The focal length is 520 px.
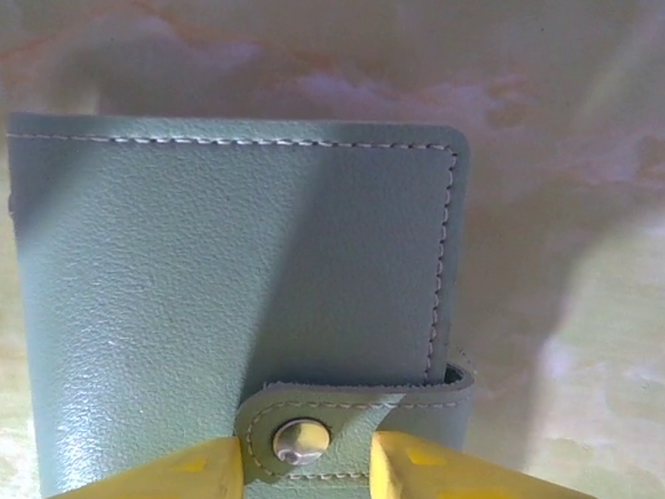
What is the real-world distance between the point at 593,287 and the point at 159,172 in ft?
0.28

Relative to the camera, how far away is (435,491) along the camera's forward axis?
70 mm

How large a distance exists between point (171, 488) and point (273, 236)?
39 mm

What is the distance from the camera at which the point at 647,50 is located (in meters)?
0.10

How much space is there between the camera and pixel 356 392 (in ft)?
0.28

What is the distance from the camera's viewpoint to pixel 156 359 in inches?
3.32

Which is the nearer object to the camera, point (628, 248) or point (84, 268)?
point (84, 268)

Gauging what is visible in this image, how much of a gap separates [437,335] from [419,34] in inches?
2.09

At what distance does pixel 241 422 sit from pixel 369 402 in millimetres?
22

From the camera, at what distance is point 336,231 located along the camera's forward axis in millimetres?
82

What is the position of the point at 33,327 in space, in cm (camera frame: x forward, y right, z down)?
(8.4, -5.0, 1.3)

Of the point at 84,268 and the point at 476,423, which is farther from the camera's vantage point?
the point at 476,423

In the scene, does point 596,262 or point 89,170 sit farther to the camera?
point 596,262

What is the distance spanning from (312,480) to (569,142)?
0.08 metres

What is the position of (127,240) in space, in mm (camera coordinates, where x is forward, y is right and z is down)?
(79, -32, -1)

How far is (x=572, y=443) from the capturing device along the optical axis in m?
0.11

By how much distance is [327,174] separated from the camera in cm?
7.9

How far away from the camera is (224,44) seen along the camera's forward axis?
9.3 cm

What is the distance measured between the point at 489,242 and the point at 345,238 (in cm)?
3.5

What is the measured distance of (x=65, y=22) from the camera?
0.09 meters

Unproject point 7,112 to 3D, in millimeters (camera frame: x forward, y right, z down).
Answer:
(95, -62, -26)
